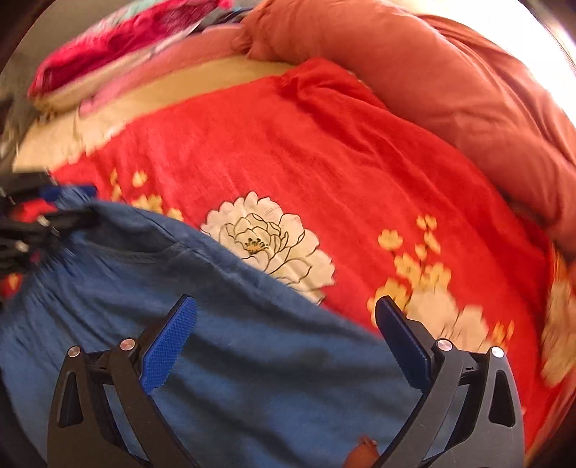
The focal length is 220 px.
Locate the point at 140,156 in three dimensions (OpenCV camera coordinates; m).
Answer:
(-0.162, -0.090, 0.195)

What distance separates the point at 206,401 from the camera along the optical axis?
0.097 meters

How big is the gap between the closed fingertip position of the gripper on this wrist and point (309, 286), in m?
0.032

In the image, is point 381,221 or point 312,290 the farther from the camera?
point 381,221

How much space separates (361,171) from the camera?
233 mm

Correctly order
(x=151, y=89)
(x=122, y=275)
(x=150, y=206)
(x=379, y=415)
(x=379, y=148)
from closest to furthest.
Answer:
(x=379, y=415)
(x=122, y=275)
(x=150, y=206)
(x=379, y=148)
(x=151, y=89)

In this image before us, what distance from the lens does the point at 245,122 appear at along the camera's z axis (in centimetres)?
25.1

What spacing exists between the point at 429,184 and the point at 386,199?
0.072 metres

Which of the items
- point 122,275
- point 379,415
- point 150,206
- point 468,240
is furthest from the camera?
point 468,240

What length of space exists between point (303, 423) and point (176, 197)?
20.1 cm

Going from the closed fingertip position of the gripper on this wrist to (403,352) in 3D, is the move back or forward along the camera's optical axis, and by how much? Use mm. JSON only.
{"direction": "back", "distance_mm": 54}

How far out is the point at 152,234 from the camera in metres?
0.125

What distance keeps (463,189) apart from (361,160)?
5.58 inches

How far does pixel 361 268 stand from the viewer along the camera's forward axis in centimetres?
17.0

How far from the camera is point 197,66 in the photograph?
439mm

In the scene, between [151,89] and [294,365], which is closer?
[294,365]

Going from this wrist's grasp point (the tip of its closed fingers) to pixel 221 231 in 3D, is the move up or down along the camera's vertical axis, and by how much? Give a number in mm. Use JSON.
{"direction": "up", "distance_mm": 41}

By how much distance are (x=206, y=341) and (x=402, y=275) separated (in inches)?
6.26

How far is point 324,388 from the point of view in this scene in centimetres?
11.1

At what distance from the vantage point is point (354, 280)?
16.3 centimetres

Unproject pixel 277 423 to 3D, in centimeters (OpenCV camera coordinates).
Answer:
(-0.5, 10.7, 9.4)

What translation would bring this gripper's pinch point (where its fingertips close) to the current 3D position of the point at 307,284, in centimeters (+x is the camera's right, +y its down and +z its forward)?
(1.5, -0.2, 2.9)

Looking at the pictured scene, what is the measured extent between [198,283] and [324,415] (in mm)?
114

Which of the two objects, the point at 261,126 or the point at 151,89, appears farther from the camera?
the point at 151,89

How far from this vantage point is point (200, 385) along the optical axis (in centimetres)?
10.1

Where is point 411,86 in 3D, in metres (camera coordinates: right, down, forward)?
(0.186, -0.224, 0.232)

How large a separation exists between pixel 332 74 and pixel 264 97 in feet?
0.386
